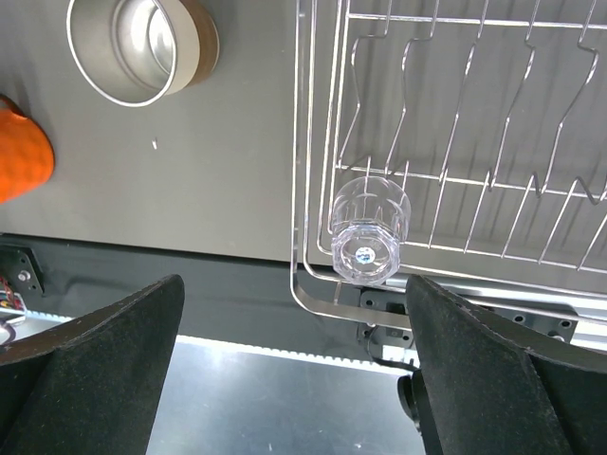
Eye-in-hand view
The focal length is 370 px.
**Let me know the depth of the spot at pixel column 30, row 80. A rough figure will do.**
Looks like 14 in.

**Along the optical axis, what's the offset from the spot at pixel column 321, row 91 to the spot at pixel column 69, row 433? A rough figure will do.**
Estimated -9 in.

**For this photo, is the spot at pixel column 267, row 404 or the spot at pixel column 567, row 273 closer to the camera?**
The closer one is the spot at pixel column 567, row 273.

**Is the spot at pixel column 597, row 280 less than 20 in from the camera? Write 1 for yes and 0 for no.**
1

